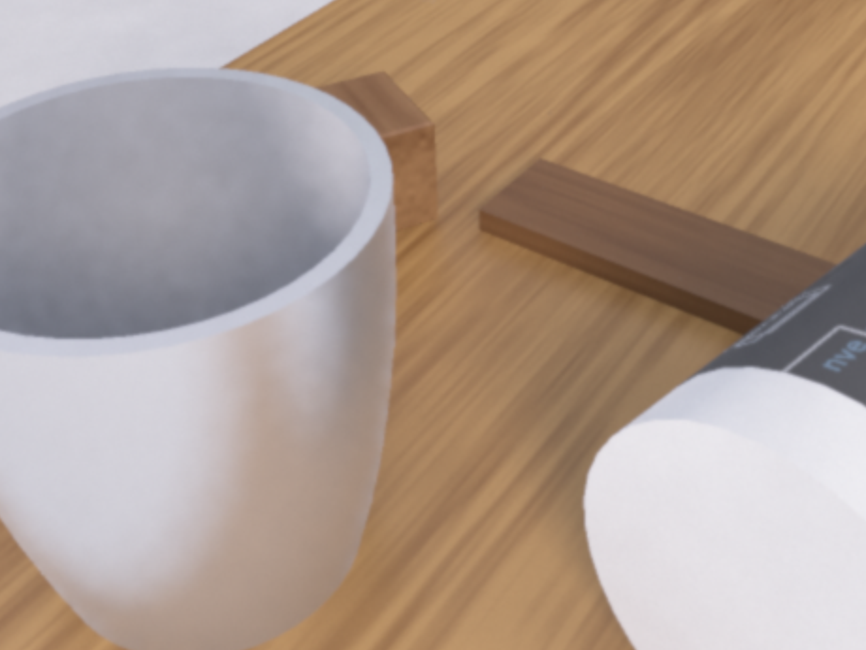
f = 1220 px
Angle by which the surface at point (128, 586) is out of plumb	9°
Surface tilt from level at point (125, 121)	89°
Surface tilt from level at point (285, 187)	87°
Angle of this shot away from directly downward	50°
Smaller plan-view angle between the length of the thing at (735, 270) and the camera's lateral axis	36°
